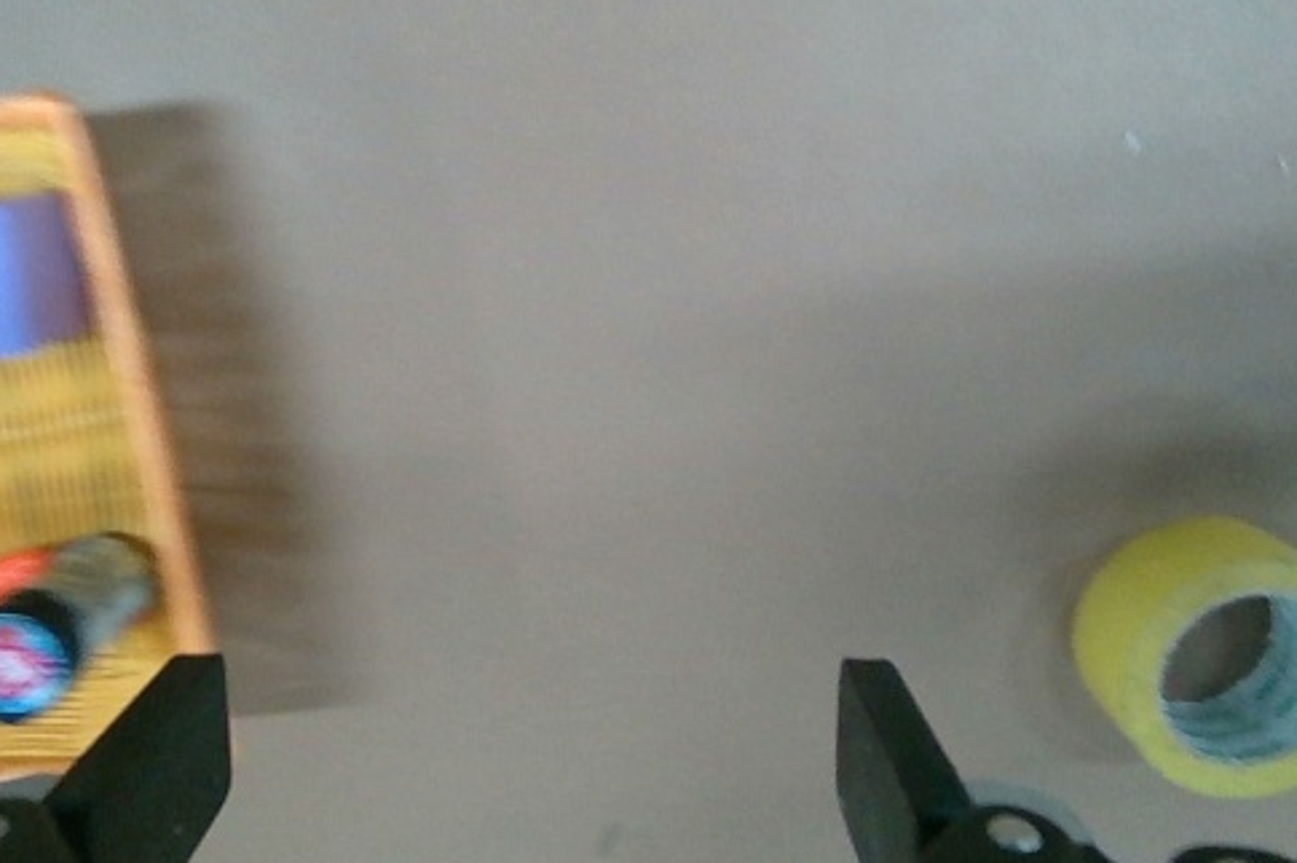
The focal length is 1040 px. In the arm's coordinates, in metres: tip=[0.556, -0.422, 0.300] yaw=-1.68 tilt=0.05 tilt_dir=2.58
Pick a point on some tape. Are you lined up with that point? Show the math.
Tape: pixel (1295, 716)
Spot straight below the gripper: (592, 372)
Offset right in the image ≈ 0.305 m
Offset up in the image ≈ -0.153 m
Image right, in the arm's axes = (cos(yaw), sin(yaw)) = (cos(-1.68), sin(-1.68)) = (-0.109, -0.994)
Image up, in the arm's axes = (-sin(yaw), cos(yaw)) = (0.994, -0.109)
Move = offset right * image right + offset up * image up = 0.305 * (-0.109, -0.994) + (-0.153) * (0.994, -0.109) = (-0.185, -0.286) m
Goal = tip + move = (0.556, -0.422) + (-0.185, -0.286) = (0.371, -0.708) m
Distance to move = sqrt((-0.185)^2 + (-0.286)^2) = 0.341 m
Lined up (within 0.02 m)? 0.341 >= 0.02, so no
